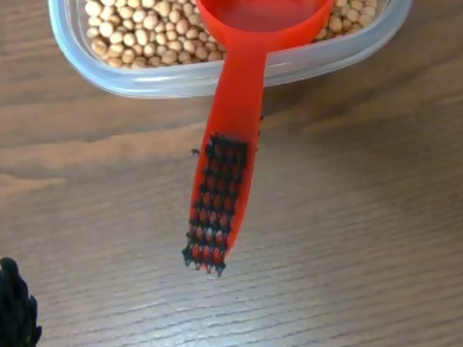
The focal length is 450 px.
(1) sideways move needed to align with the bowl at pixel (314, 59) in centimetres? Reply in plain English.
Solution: About 3.0 cm right, I think.
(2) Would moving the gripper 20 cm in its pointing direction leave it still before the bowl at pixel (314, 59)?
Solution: no
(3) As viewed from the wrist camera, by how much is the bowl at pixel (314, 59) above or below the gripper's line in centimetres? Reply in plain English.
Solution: Just 2.1 cm up.
